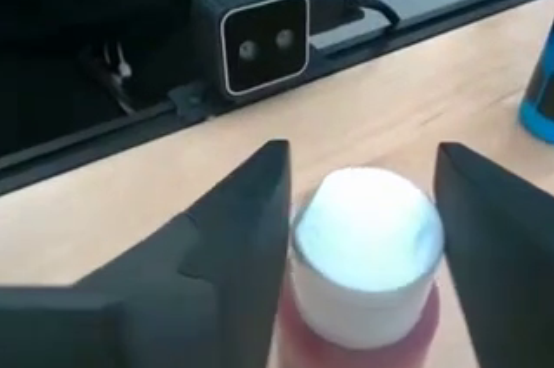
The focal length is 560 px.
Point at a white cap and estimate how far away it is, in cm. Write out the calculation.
Pixel: (367, 230)
Endpoints: (366, 169), (366, 348)
Apparent size = 348 - 169 = 179 px
Real size ≈ 3.2 cm
Distance = focal length * real size / apparent size = 560 * 3.2 / 179 = 10.0 cm
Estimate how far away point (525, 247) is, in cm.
7.0
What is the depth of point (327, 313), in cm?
9.8
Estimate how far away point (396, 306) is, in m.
0.09
